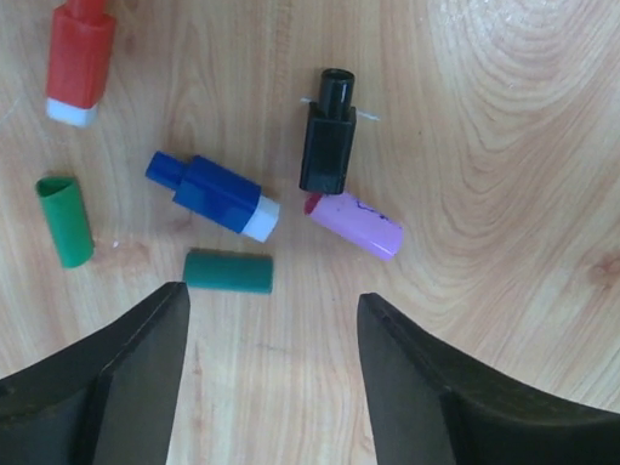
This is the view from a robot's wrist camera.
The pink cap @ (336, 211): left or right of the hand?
right
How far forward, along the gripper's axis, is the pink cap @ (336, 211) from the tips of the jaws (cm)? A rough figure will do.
2 centimeters
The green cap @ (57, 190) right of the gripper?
no
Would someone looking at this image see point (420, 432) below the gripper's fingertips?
yes
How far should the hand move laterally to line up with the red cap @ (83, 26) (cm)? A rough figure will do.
5 centimeters to the left
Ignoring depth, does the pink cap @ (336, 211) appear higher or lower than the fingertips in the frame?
higher
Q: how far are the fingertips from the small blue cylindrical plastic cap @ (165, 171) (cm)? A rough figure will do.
5 centimeters
